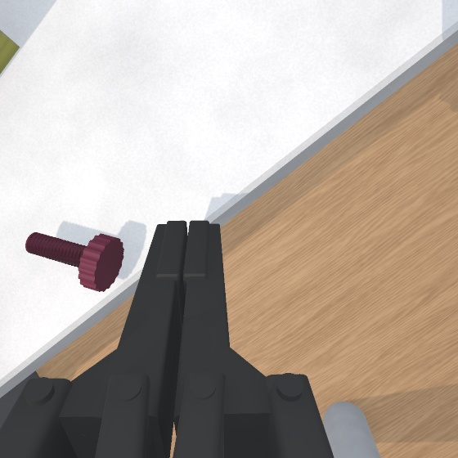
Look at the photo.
1. For the next grasp on the bolt at (x=93, y=260), shift left or shift right? Tell me briefly.
Left, judging by the image.
2. Work out how far left or right the spot at (x=126, y=6) is from the claw. I need it in centimeters. Tell me briefly.
2.5 centimetres left, roughly.
3. I need to center on the spot at (x=148, y=56). Shift left or right? Answer in a sentence.
For the spot at (x=148, y=56), it's left.
4. Straight-line distance, gripper fingertips to the spot at (x=17, y=260) (centimeters)? Tell me briefly.
7.5 centimetres from the fingertips.
5. Quick one: depth of the bolt at (x=93, y=260) (centimeters)? Answer in a sentence.
The depth is 12.0 centimetres.
6. How much further along its pointing direction must the tool tip go to reach the level of the spot at (x=148, y=56) (centimeters)? Tell me briefly.
Looks like 5.7 centimetres.
7. The spot at (x=126, y=6): still ahead of the fingertips after they advance 10 centimetres in the direction they face?
no
